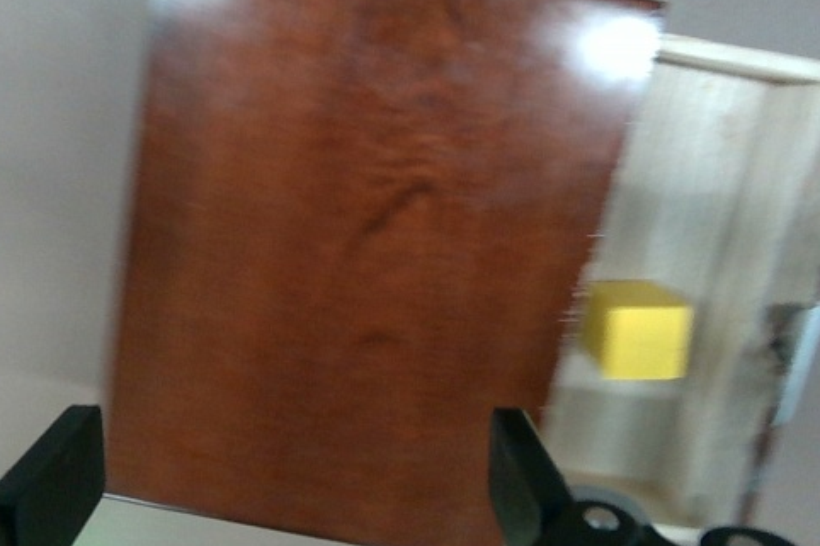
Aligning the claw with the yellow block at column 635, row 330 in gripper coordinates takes 196mm right and 45mm down.
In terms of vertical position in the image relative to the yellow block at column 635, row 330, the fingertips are further down.
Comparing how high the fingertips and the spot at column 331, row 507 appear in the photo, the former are higher.
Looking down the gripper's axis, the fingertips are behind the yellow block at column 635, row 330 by 243mm.
